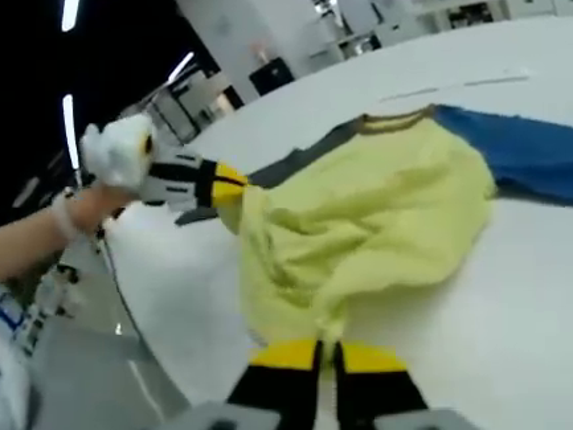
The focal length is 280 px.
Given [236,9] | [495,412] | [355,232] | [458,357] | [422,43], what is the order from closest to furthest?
[495,412] → [458,357] → [355,232] → [422,43] → [236,9]

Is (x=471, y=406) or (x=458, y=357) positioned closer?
(x=471, y=406)

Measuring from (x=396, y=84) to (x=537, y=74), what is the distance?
30.7 cm

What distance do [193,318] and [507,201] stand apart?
365mm

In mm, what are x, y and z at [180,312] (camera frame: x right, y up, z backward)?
(-152, -137, -355)

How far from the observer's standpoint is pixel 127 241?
0.885 meters

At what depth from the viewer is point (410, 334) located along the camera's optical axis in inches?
6.39

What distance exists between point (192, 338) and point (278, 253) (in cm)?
17.1

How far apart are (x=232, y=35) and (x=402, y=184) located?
10.051ft

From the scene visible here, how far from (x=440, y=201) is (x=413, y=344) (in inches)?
4.40

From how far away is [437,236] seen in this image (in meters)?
0.171

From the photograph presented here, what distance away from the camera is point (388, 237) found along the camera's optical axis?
180 mm

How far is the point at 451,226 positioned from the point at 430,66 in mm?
511

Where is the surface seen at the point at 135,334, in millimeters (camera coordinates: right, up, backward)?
(-263, -201, -394)

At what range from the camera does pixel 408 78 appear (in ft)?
1.665

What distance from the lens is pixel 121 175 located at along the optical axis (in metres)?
0.242

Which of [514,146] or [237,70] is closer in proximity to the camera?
[514,146]

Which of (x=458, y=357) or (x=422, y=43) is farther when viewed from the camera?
(x=422, y=43)

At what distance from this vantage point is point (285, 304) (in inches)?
8.29

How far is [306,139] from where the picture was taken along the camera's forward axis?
0.533 meters

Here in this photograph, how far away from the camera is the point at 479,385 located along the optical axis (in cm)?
10.9

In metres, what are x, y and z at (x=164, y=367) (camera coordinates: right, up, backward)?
(-0.161, -0.192, -0.293)

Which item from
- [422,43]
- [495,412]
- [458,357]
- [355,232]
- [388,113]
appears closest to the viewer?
[495,412]
